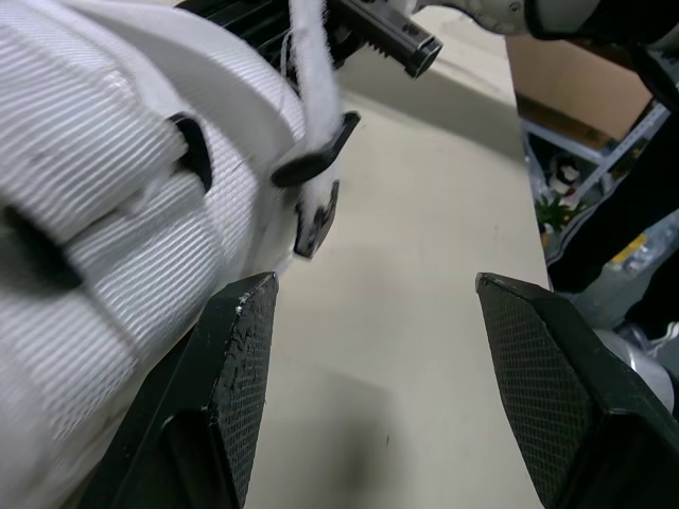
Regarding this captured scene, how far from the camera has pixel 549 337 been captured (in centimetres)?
6.9

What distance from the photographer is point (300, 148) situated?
91 millimetres

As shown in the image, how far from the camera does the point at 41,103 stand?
0.183ft

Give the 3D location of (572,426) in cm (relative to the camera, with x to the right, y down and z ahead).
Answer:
(3.5, 2.6, 6.2)

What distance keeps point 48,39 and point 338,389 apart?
4.35 inches

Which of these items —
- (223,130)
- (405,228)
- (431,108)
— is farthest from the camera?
(431,108)

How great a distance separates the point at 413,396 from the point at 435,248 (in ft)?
0.233

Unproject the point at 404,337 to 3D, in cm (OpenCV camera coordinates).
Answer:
(2.4, 2.9, 15.1)

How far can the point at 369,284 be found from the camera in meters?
0.161

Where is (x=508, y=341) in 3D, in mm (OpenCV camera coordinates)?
(35, 17, 85)

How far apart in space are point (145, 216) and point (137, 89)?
0.022 metres

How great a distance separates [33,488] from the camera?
0.059 meters

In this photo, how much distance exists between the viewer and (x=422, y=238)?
0.187 metres

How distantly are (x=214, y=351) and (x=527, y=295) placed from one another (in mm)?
58

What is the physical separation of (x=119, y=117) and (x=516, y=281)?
82 mm

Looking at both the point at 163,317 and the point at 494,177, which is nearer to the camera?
the point at 163,317

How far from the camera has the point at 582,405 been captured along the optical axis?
6.0cm

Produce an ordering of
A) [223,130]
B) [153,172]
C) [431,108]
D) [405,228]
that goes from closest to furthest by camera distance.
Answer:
1. [153,172]
2. [223,130]
3. [405,228]
4. [431,108]

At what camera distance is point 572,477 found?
6.3 cm

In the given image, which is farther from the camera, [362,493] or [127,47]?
[362,493]

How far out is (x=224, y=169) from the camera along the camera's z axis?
0.281ft

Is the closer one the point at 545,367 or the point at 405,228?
the point at 545,367

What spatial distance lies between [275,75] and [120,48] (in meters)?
0.036
